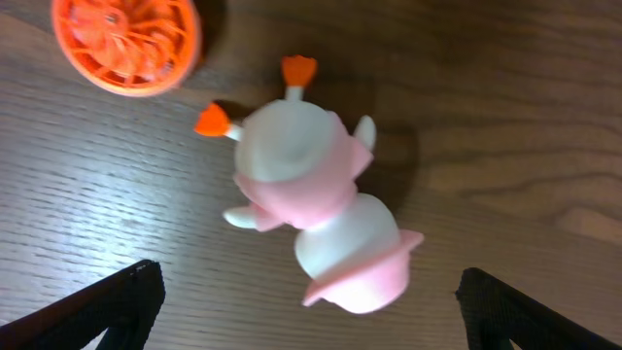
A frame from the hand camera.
Q: Where in 3D space is the orange disc, relative to the camera? Use the camera axes x right, y down, z forward and give the answer in inches.
A: (-2.7, -2.0, 4.7)
Q: Express the white duck toy's location in a fingertip-centered frame whose axes match the camera (x right, y down, z forward). Units: inches.
A: (-0.1, -1.6, 1.1)
